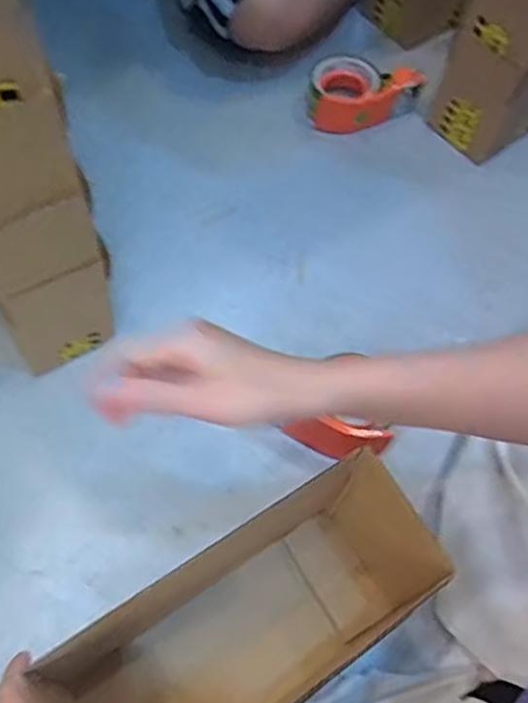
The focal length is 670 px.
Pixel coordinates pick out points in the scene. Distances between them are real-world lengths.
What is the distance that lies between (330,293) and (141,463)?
0.31 m

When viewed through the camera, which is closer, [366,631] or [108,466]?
[366,631]

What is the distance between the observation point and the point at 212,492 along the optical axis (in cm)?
68.4

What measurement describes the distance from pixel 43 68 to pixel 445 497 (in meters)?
0.50

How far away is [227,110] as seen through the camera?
3.120 feet

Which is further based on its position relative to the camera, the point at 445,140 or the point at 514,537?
the point at 445,140

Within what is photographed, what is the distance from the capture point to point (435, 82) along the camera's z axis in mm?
906

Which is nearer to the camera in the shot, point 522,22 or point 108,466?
point 108,466

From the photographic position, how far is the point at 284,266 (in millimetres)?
828

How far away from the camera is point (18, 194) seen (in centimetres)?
52.9

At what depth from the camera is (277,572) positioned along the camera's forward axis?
54.9cm

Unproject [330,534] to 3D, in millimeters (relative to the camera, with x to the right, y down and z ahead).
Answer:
(55, 152, 560)

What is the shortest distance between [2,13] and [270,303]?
0.47 m

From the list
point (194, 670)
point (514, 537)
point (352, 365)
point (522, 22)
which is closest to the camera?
point (352, 365)

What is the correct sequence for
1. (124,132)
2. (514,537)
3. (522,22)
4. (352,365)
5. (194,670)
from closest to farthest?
(352,365) < (194,670) < (514,537) < (522,22) < (124,132)

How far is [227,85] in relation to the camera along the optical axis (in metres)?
0.97

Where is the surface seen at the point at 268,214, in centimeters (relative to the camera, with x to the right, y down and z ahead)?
(0.5, -17.6, 86.5)

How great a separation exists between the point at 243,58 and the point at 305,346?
0.48 m

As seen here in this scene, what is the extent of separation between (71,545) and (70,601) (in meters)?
0.05

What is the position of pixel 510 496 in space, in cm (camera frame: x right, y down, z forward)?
(22.4, 13.2, 62.5)

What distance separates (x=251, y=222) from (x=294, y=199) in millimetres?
68

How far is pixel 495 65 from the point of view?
0.83 m

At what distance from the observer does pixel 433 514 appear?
637 millimetres
